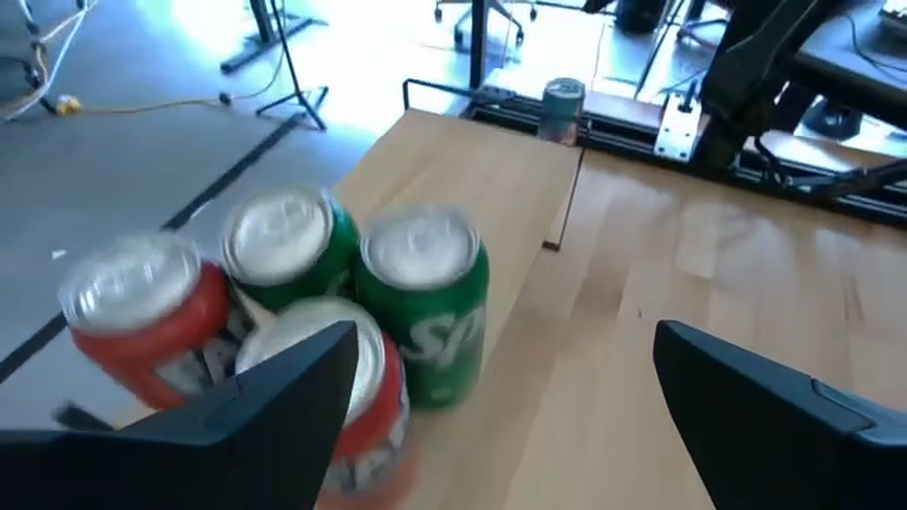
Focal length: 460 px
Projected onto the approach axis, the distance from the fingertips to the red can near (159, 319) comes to seven centimetres.
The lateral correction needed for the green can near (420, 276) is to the left.
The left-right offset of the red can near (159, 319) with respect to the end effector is fourteen centimetres left.
